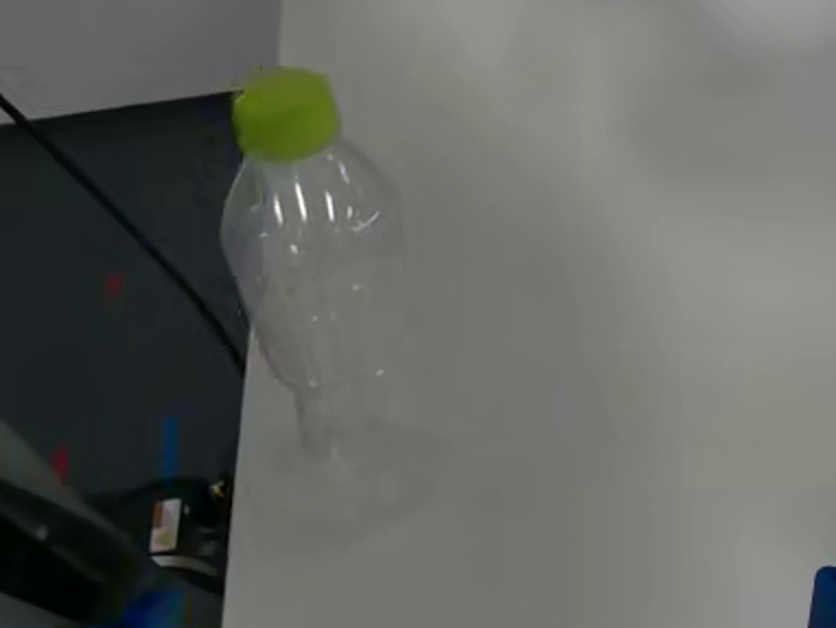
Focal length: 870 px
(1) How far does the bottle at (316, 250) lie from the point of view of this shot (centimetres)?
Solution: 28.1 centimetres.
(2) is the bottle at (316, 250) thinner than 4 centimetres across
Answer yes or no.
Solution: No.
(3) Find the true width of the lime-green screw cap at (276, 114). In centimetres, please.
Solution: 3.1 centimetres.
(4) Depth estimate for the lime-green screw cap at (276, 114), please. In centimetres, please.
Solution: 25.7 centimetres.
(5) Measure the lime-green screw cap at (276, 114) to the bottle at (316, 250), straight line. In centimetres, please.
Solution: 4.5 centimetres.
